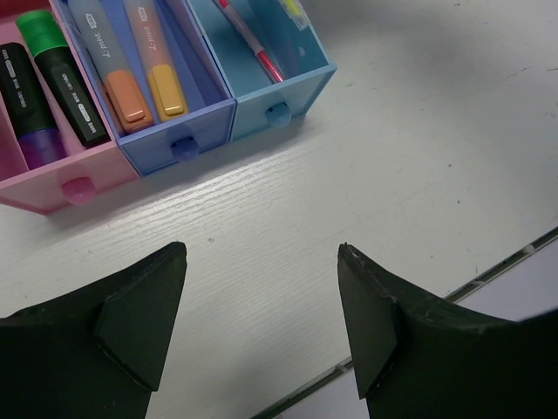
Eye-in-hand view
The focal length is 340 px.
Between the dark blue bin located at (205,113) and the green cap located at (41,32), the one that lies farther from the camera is the green cap.
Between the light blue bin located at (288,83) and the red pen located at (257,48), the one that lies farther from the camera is the red pen.
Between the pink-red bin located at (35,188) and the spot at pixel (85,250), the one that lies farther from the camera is the spot at pixel (85,250).
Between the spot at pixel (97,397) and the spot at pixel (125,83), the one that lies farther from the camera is the spot at pixel (125,83).
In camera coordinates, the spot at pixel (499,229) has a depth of 31.9 centimeters.
